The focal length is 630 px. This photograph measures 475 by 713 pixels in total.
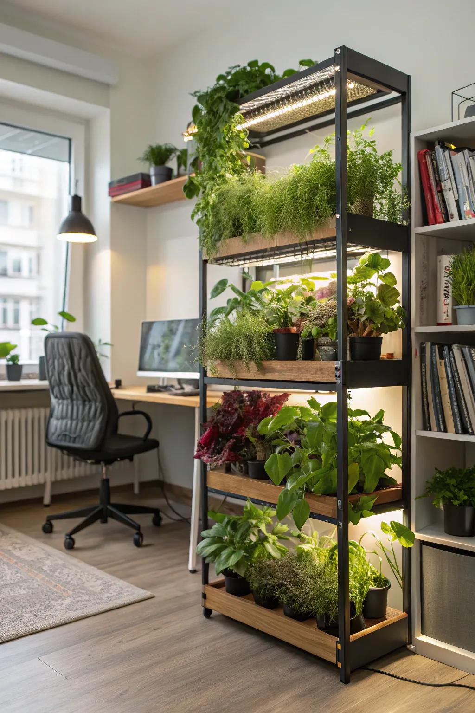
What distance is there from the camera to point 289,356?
222cm

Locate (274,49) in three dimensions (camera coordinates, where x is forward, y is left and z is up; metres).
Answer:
(3.29, -0.19, 1.60)

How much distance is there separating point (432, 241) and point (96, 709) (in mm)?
1844

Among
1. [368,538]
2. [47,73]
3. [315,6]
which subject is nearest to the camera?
[368,538]

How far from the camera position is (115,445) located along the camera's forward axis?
134 inches

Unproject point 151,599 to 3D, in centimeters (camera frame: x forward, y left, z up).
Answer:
(260, 35, -100)

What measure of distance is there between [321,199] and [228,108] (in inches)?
27.9

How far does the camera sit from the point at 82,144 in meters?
4.43

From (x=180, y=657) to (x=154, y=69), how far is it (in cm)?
377

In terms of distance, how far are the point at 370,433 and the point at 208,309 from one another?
1806 mm

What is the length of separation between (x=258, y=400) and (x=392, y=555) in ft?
2.58

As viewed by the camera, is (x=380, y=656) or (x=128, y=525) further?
(x=128, y=525)

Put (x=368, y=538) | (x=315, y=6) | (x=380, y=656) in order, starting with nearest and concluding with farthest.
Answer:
(x=380, y=656) < (x=368, y=538) < (x=315, y=6)

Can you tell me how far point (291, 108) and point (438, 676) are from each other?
6.88ft

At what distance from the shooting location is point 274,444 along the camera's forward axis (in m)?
2.27

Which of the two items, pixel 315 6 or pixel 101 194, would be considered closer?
pixel 315 6

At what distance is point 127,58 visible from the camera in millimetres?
4309

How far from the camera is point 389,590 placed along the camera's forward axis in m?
2.47

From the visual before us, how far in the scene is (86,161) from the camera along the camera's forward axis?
4465 mm

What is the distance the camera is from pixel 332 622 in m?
2.04

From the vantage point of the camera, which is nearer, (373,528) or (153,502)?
(373,528)

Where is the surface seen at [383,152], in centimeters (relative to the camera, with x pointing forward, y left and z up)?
(259, -60, 84)

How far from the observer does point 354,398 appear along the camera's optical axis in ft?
8.38
